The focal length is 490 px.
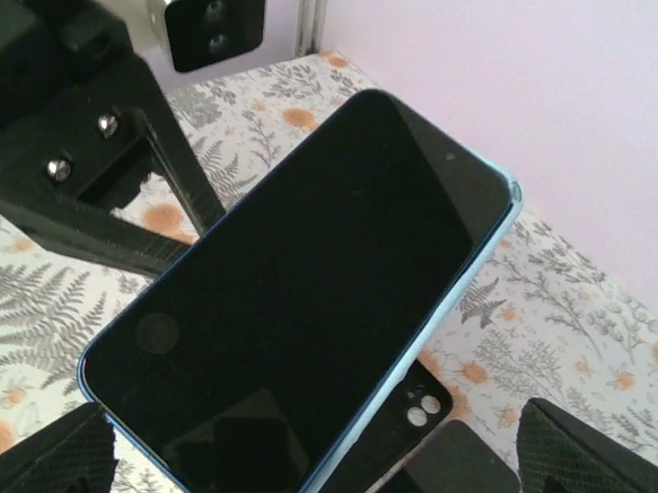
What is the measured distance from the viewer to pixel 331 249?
0.156 m

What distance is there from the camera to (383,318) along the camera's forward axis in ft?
0.493

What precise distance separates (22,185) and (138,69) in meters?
0.052

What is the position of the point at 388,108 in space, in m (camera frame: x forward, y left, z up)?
(0.184, -0.022, 0.051)

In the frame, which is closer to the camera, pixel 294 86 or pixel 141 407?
pixel 141 407

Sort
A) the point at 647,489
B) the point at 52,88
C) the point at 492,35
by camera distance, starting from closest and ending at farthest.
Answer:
the point at 647,489 < the point at 52,88 < the point at 492,35

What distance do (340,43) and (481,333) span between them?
50.5cm

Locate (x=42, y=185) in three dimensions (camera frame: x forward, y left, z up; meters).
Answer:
(0.142, 0.086, 0.018)

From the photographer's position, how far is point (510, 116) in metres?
0.564

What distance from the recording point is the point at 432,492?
0.356m

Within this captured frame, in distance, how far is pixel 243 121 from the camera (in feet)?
2.025

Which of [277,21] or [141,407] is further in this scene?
[277,21]

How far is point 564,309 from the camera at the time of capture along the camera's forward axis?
19.59 inches

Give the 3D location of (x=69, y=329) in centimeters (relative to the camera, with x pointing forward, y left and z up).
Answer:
(40.1, 22.2, -7.1)

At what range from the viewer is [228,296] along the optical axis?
0.466 feet

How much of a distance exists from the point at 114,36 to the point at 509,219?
0.478 ft

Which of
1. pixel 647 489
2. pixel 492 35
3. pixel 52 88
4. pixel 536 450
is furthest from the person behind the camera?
pixel 492 35

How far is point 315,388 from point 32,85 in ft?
0.401

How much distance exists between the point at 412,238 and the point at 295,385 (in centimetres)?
6.3

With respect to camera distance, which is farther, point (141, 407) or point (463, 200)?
point (463, 200)

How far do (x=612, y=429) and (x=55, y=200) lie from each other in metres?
0.462

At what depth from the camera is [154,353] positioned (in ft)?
0.429

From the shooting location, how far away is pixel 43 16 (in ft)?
0.456
